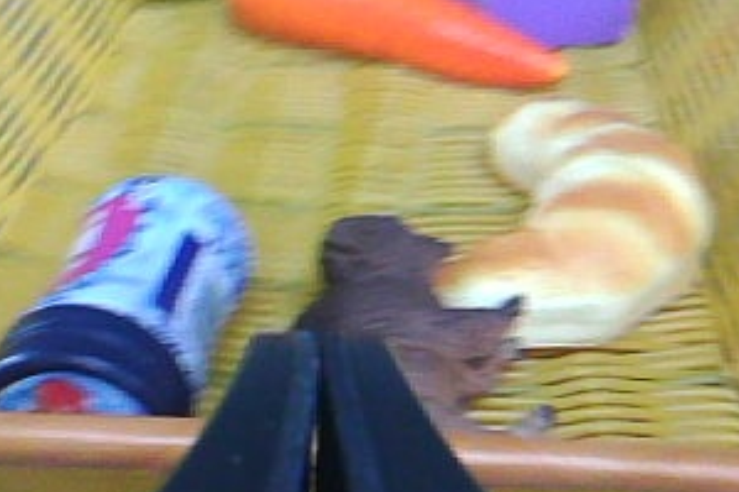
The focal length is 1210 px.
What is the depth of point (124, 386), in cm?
25.6
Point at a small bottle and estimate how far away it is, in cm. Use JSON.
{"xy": [122, 332], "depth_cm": 26.4}
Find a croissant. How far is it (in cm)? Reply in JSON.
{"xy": [611, 238], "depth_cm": 32.3}
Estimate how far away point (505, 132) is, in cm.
39.7
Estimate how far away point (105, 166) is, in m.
0.41
